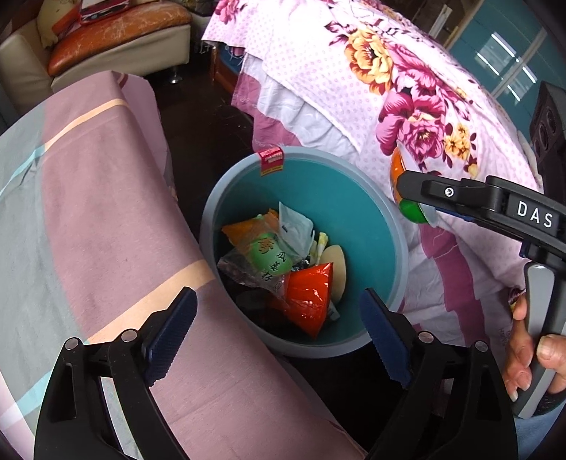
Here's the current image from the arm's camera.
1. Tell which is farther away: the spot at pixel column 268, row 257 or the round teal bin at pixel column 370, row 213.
The round teal bin
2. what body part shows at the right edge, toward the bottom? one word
hand
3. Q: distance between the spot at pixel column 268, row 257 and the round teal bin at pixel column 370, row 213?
15.7 centimeters
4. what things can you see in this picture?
teal bin, wrappers, floral cover, striped tablecloth, gripper tools, a hand, brown seat
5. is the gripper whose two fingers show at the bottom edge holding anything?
no, nothing
